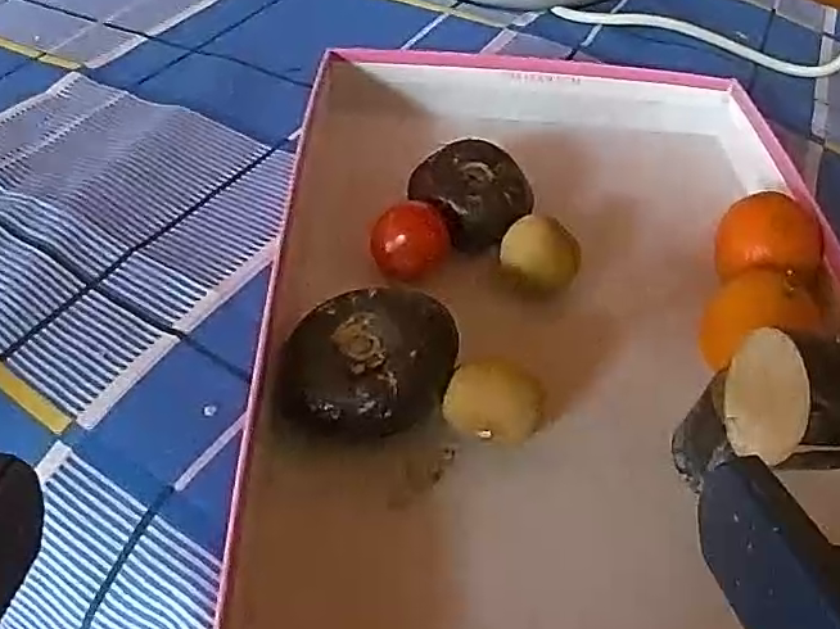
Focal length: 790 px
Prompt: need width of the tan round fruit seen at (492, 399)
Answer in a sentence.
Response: It measures about 27 millimeters.

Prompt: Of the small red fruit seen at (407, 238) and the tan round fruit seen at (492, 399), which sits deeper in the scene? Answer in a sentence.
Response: The small red fruit is deeper.

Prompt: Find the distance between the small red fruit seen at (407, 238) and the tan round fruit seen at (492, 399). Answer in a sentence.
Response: That's roughly 70 millimeters.

